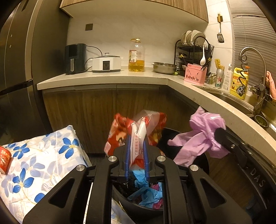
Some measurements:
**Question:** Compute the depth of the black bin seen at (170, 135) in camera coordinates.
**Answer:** 0.290 metres, roughly.

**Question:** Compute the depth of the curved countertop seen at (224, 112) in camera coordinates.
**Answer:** 0.252 metres, roughly.

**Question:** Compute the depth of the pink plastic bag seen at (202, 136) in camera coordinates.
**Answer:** 0.119 metres, roughly.

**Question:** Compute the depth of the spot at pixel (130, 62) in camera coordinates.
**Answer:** 0.919 metres, roughly.

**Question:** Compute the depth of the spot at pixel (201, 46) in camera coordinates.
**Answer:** 0.737 metres, roughly.

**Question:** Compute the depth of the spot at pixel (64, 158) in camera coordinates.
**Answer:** 0.244 metres, roughly.

